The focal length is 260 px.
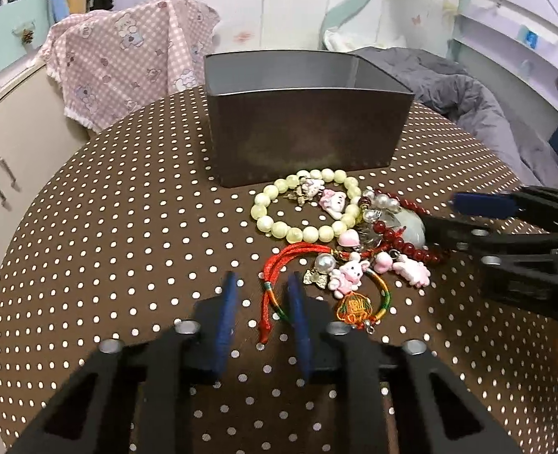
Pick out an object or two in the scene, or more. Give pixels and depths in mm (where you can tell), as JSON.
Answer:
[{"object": "pink checked cloth", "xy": [125, 64], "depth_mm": 597}, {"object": "dark grey open box", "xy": [303, 135], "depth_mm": 151}, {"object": "brown dotted tablecloth", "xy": [117, 251], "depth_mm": 130}, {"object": "red cord bracelet", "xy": [282, 257]}, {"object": "cream bead bracelet", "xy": [262, 210]}]

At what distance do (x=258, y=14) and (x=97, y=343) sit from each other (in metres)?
1.612

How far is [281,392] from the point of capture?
95 mm

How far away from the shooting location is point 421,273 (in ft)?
0.423

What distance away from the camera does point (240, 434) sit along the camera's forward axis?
3.20 inches

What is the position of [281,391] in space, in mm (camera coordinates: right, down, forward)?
(2, 72, 96)

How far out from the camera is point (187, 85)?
675mm

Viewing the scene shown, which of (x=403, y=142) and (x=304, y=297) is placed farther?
(x=403, y=142)

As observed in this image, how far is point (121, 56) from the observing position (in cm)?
57.1

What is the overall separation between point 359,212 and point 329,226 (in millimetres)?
24

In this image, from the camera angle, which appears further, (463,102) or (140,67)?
(463,102)

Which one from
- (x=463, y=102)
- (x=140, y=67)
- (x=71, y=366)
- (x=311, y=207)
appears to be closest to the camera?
(x=71, y=366)

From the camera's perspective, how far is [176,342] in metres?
0.064

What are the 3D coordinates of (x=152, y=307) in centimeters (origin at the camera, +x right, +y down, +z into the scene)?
(-6.4, 4.2, 11.4)

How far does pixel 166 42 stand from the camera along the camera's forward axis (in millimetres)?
582

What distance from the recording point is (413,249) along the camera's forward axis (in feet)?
0.447

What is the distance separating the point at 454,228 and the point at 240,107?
0.141 m

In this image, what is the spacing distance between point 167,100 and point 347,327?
0.291 meters
